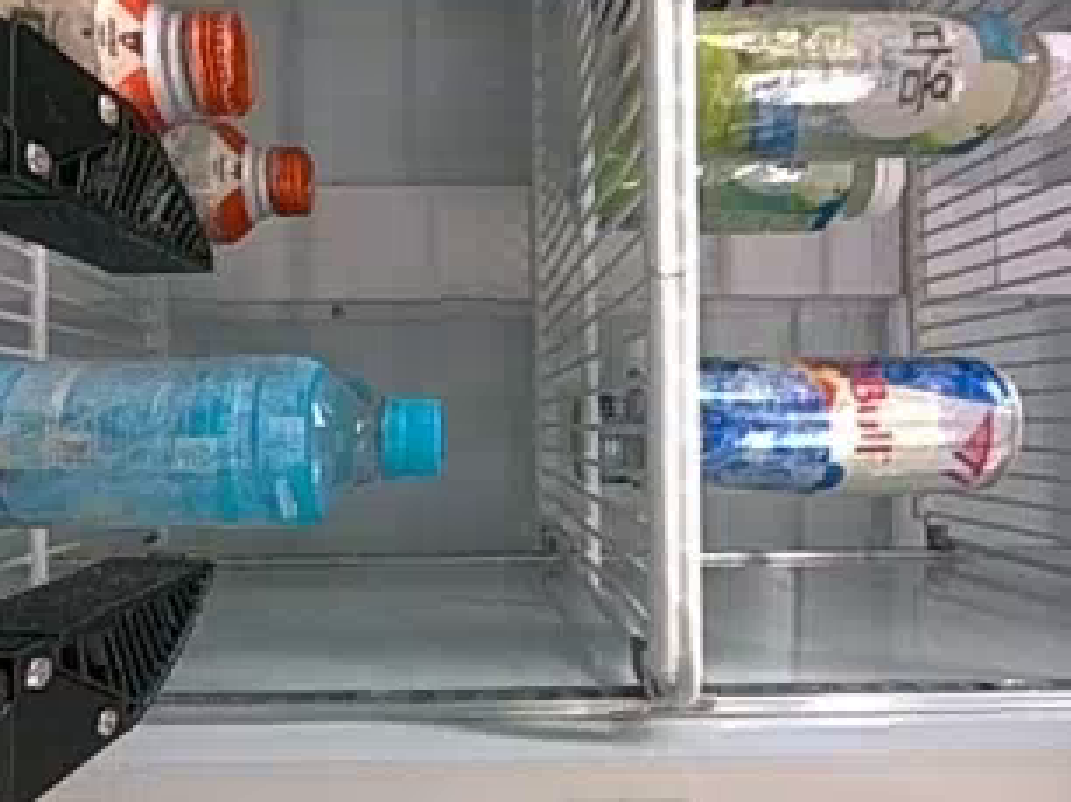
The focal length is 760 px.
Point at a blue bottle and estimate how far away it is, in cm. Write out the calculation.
Location: (222, 439)
Opposite edges: (147, 363), (149, 527)
Apparent size = sqrt((149 - 147)^2 + (527 - 363)^2) = 164 px
Physical size: about 6.1 cm
Distance = focal length * physical size / apparent size = 760 * 6.1 / 164 = 28.3 cm
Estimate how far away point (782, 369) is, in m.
0.280
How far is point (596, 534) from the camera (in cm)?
37.0
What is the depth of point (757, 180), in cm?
40.2
